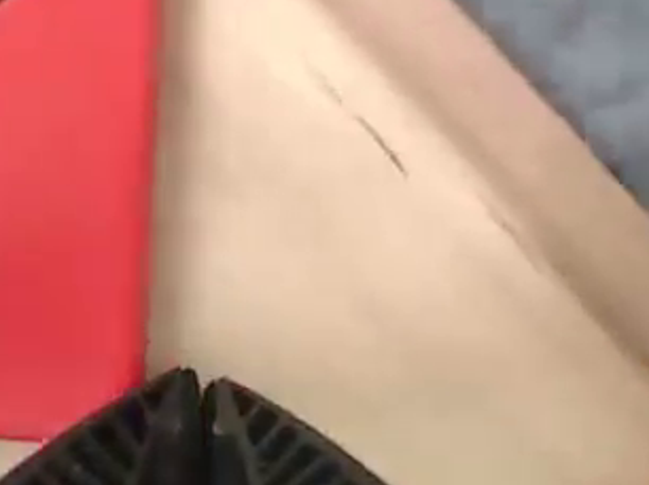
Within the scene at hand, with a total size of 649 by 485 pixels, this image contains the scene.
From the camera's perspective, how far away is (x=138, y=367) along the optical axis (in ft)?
0.40

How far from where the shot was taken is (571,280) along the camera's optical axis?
126 mm

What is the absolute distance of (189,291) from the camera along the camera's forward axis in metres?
0.13

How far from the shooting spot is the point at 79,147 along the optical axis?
11.7cm

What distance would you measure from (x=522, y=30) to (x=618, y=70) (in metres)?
0.01

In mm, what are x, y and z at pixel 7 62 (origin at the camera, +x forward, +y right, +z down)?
(116, -39, -22)

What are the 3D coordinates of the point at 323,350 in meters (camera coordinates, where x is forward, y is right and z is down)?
(0.127, 0.000, 0.014)

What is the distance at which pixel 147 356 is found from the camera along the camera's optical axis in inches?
4.97

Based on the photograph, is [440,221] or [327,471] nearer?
[327,471]

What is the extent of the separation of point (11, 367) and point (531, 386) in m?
0.07

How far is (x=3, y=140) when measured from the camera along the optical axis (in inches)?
4.57

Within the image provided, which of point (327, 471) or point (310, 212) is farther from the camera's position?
point (310, 212)

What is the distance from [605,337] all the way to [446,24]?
0.147 feet

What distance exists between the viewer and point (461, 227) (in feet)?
0.41

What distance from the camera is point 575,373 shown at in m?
0.13

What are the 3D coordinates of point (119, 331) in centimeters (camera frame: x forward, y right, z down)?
(11.9, -2.6, 1.1)

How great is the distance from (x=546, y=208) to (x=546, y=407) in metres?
0.03

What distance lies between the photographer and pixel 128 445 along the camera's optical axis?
0.11 meters

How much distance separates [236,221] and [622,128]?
0.05m
